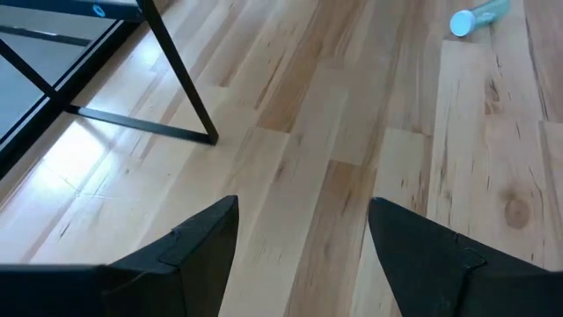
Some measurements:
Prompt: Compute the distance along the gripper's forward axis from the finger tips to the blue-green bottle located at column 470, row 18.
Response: Along where the gripper points, the separation between its tips and the blue-green bottle located at column 470, row 18 is 25.2 centimetres.

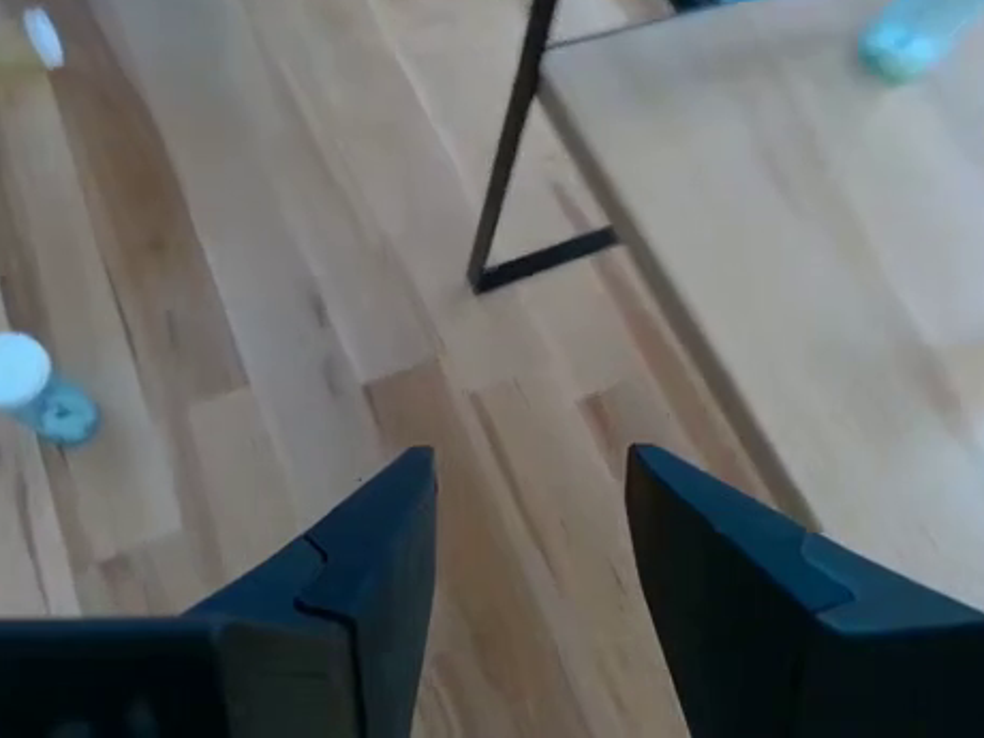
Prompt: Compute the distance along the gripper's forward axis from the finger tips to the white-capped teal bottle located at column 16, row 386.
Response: Along where the gripper points, the separation between its tips and the white-capped teal bottle located at column 16, row 386 is 12.2 centimetres.

